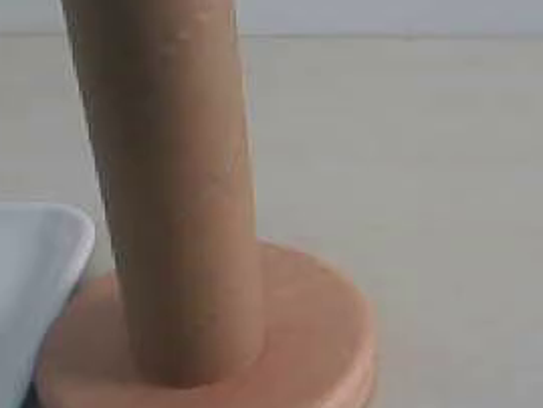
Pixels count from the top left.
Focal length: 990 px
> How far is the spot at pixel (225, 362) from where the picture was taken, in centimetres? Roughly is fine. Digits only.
37
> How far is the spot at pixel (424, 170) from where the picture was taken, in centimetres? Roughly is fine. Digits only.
52
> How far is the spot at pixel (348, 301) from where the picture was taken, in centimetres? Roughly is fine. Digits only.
40
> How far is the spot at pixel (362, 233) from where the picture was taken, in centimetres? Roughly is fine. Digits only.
48
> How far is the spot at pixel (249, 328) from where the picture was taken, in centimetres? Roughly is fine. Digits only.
37
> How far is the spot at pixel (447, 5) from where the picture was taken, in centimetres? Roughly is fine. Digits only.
65
